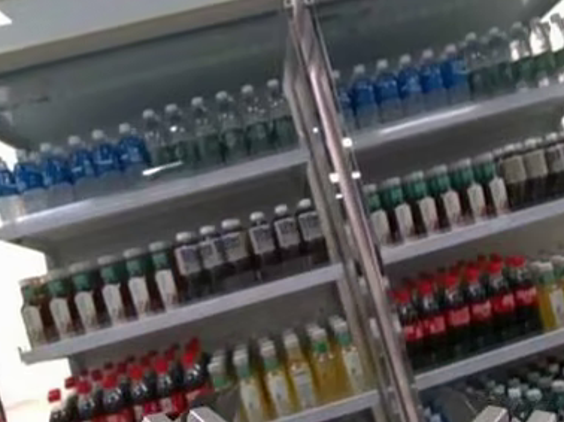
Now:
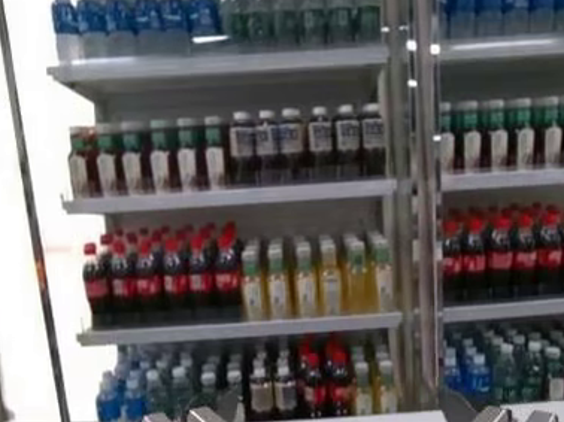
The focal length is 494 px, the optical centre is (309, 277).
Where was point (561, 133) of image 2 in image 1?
[482, 189]
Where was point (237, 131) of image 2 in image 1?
[182, 251]
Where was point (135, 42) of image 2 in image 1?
[72, 191]
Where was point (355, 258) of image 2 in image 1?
[320, 346]
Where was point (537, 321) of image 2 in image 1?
[512, 367]
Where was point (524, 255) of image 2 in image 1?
[479, 306]
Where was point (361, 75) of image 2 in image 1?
[291, 176]
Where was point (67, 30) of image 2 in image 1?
[7, 193]
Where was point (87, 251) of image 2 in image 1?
[51, 398]
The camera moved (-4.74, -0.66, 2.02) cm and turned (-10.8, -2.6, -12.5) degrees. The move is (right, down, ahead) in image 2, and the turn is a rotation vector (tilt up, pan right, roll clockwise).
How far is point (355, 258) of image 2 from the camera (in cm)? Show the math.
Same point in image 1: (320, 346)
Lens distortion: small
With the camera's turn undone = (320, 346) rotated by (10.8, 2.6, 12.5) degrees = (337, 256)
Parallax in x = 337 - 355 = -18 px
Pixels from centre = 337 - 309 = 28 px
Depth = (focal length * move right - pixels from centre * move ahead) / parallax = (494 * (-4.74) - 28 * 2.02) / (-18) = (-2341.56 - 56.56) / (-18) = -2398.12 / (-18) = 133.2 cm
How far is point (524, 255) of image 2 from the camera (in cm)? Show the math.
Same point in image 1: (479, 306)
Lens distortion: small
With the camera's turn undone = (479, 306) rotated by (10.8, 2.6, 12.5) degrees = (504, 252)
Parallax in x = 504 - 524 = -20 px
Pixels from centre = 504 - 309 = 195 px
Depth = (focal length * move right - pixels from centre * move ahead) / parallax = (494 * (-4.74) - 195 * 2.02) / (-20) = (-2341.56 - 393.9) / (-20) = -2735.46 / (-20) = 136.8 cm
